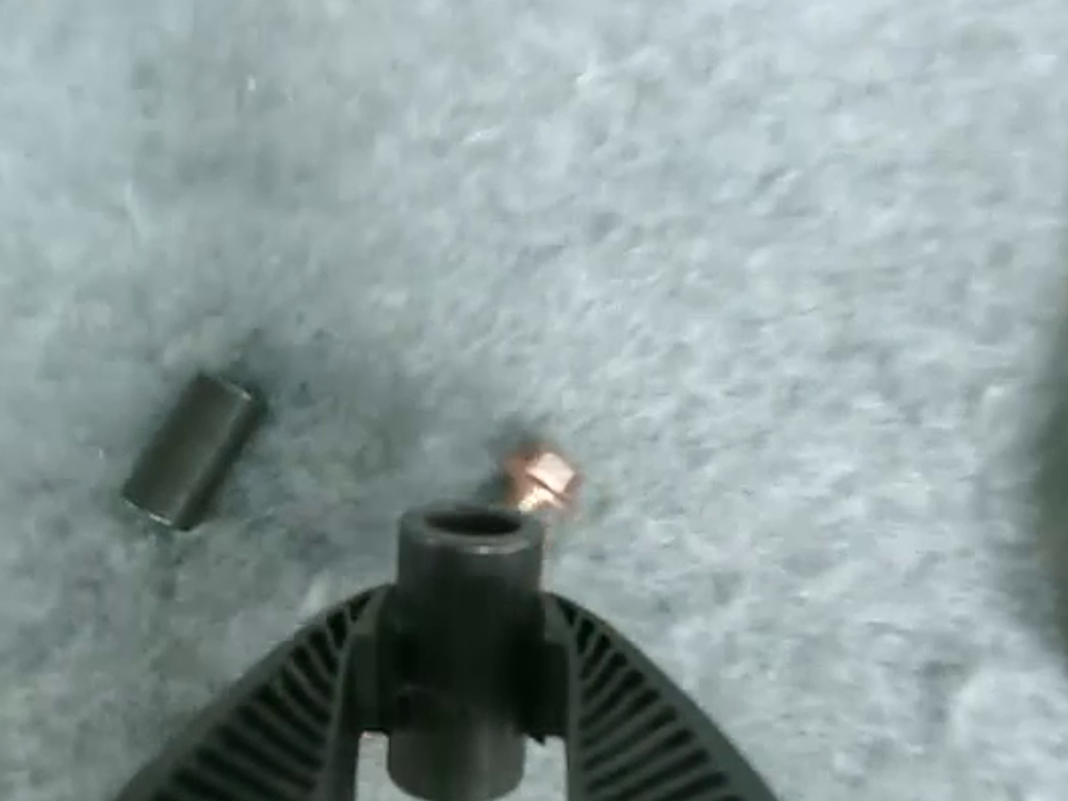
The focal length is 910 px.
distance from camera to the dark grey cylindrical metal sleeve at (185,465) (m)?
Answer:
Estimated at 0.201 metres.
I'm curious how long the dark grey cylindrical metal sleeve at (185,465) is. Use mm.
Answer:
About 34 millimetres, I think.
